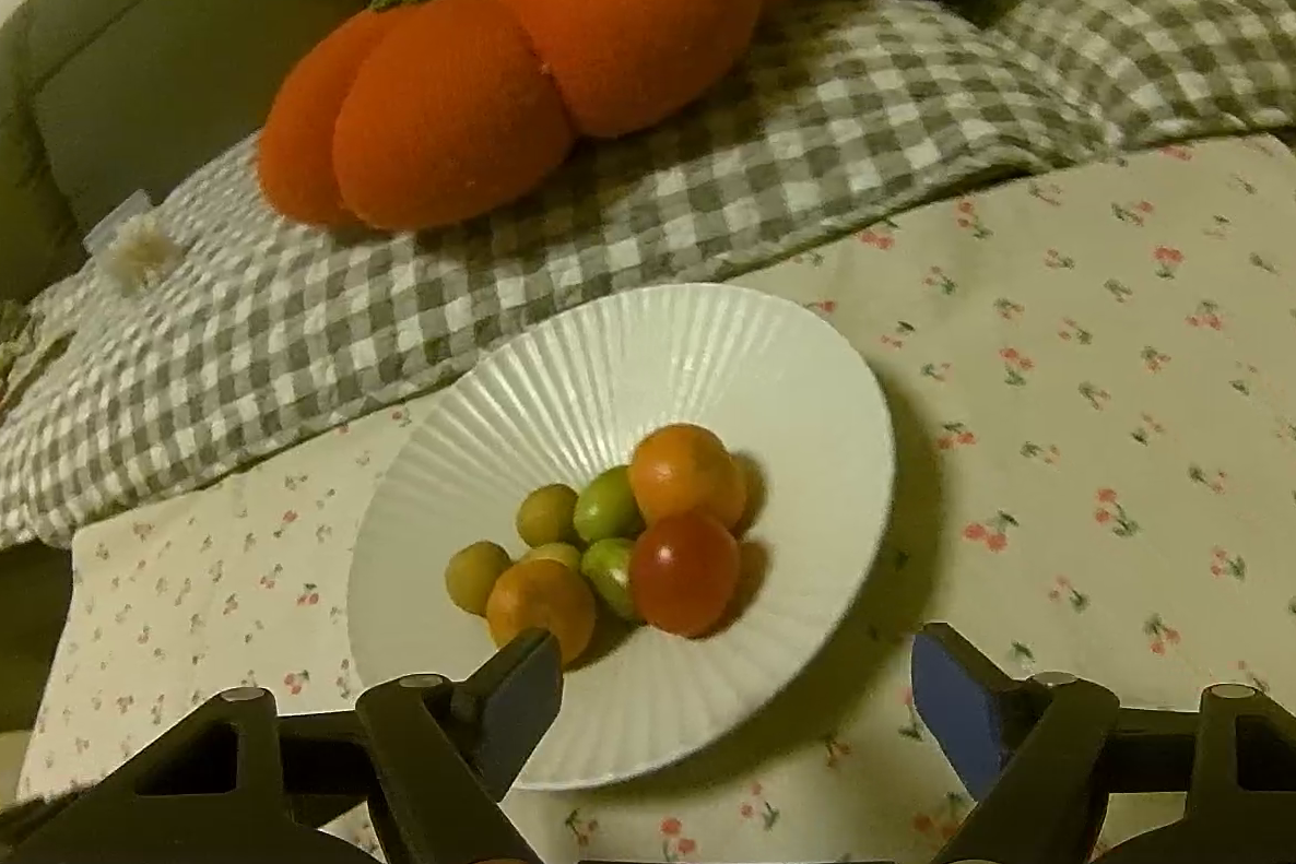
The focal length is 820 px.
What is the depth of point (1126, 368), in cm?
29.4
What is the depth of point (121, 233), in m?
0.55
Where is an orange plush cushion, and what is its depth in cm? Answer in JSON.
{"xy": [449, 127], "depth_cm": 35.5}
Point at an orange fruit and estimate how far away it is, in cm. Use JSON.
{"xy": [680, 472], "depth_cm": 27.5}
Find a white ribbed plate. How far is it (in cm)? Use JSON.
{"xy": [740, 364], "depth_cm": 32.3}
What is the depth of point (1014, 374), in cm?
31.2
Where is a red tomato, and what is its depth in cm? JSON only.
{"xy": [685, 556], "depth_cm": 24.9}
